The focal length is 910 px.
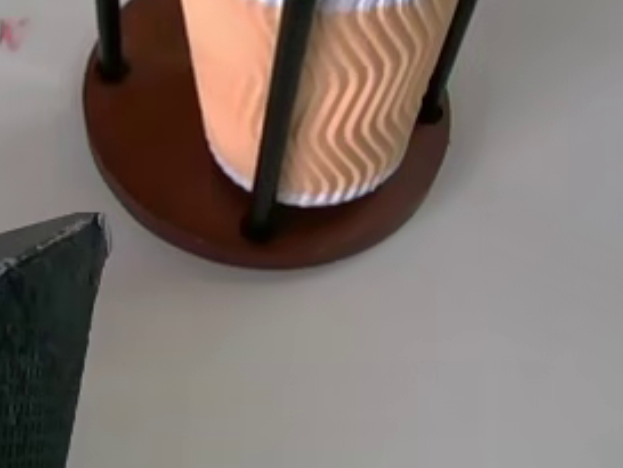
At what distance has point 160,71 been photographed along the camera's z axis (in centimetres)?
24.5

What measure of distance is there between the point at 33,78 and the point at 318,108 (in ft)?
0.319

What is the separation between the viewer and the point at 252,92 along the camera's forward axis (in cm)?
19.1

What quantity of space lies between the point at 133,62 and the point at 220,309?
0.241ft

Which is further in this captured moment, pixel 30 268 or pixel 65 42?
pixel 65 42

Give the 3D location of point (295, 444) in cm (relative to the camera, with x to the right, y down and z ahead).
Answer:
(-0.4, 4.8, 21.0)

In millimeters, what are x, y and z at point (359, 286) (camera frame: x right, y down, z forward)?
(12, 13, 231)

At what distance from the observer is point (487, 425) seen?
0.218 metres

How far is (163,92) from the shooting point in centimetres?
24.2

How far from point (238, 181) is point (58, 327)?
0.458 feet

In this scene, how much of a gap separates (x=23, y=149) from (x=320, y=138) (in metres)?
0.086

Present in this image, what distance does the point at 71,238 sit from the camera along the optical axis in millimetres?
92

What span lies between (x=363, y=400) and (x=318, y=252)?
38 mm

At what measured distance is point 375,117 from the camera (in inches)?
7.93

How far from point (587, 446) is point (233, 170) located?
0.108 metres

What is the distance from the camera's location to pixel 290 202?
22.0 cm

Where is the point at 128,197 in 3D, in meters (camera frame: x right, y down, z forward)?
(-0.045, -0.009, 0.226)

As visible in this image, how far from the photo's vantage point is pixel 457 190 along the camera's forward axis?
248 mm

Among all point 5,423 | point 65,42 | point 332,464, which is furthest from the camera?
point 65,42

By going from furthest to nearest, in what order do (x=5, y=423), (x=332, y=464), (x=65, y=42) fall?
(x=65, y=42) > (x=332, y=464) > (x=5, y=423)

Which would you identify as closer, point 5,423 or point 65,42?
point 5,423

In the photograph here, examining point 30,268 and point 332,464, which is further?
point 332,464

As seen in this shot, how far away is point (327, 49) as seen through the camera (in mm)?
177
